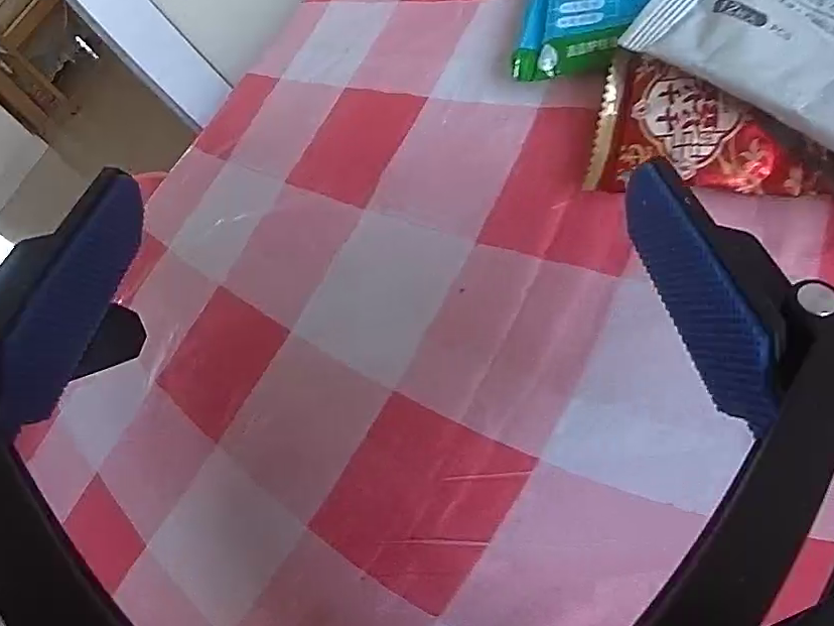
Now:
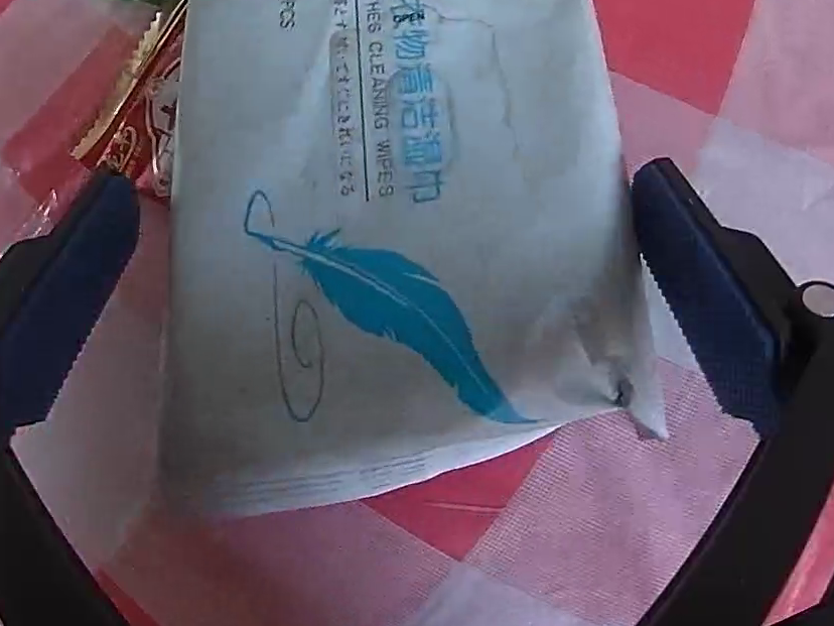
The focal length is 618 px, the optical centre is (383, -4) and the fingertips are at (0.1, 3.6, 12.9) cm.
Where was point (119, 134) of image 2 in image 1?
[624, 155]
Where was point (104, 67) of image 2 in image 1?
[558, 135]
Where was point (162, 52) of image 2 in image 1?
[631, 89]
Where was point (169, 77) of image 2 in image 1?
[650, 99]
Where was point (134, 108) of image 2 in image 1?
[626, 132]
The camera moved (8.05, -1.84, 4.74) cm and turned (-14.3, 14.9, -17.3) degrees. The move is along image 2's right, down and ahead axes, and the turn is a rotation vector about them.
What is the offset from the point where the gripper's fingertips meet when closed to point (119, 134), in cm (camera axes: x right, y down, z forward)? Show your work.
In image 1: (624, 155)
Lens distortion: too large to triangulate
Depth by eye ≈ 14.2 cm
Right of the camera ≈ -6.6 cm
Down from the camera ≈ 3.4 cm
Offset = (right, down, depth) - fingertips = (-6.6, 3.4, 14.2) - (0.1, 3.6, 12.9) = (-6.7, -0.2, 1.3) cm
Would closing now pinch that exact spot? no
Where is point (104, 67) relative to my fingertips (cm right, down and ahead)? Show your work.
In image 1: (558, 135)
Lens distortion: too large to triangulate
Depth by eye ≈ 17.8 cm
Right of the camera ≈ -8.7 cm
Down from the camera ≈ 2.2 cm
Offset = (right, down, depth) - fingertips = (-8.7, 2.2, 17.8) - (0.1, 3.6, 12.9) = (-8.8, -1.4, 4.9) cm
Would closing now pinch that exact spot? no
